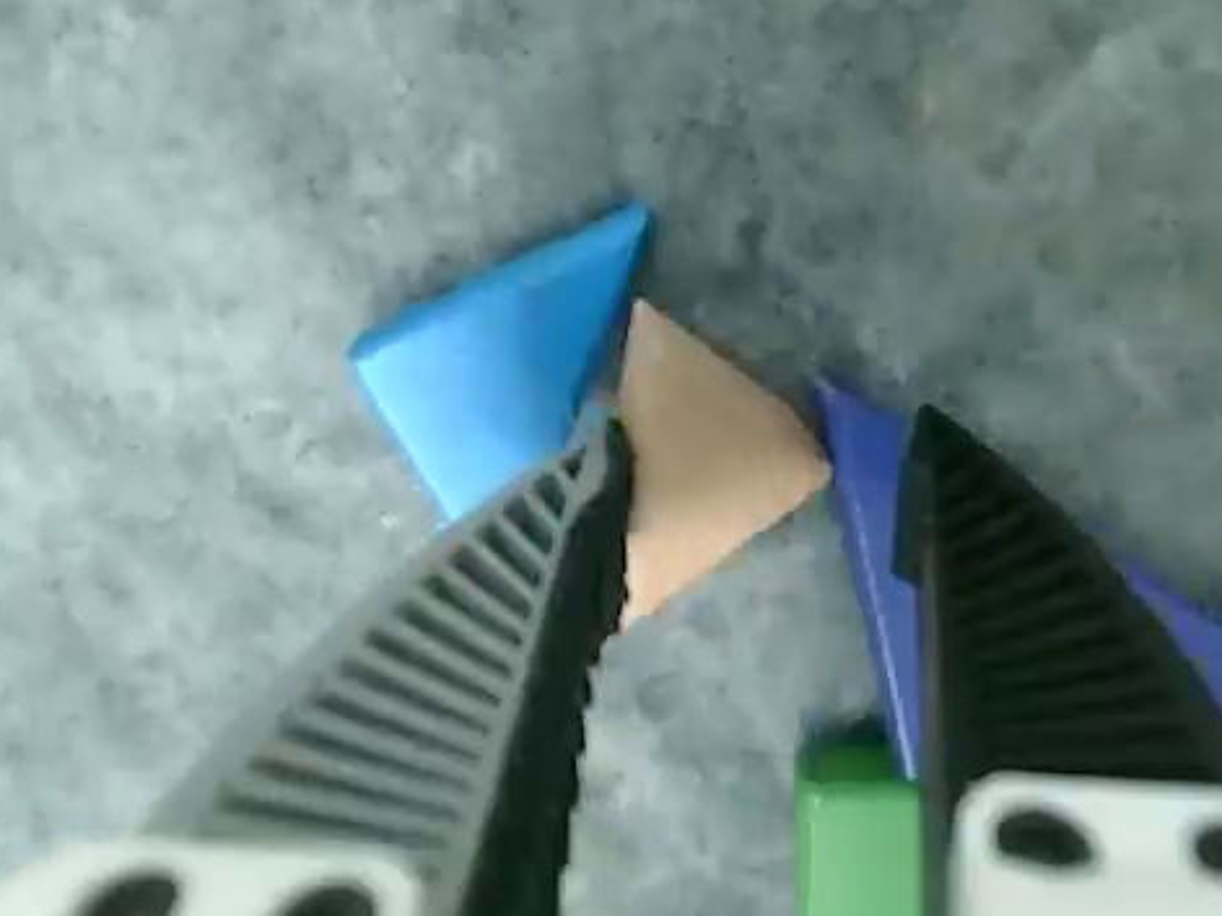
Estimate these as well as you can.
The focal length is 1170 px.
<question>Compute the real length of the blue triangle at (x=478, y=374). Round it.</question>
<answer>3 cm.</answer>
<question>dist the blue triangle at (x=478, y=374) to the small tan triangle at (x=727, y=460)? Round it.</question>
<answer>Roughly 3 cm in a straight line.</answer>
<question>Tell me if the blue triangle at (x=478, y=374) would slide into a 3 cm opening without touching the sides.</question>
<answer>Yes.</answer>
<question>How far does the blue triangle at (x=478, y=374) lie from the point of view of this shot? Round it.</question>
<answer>It's 12 cm away.</answer>
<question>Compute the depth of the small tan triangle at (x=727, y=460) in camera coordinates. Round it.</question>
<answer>That's 12 cm.</answer>
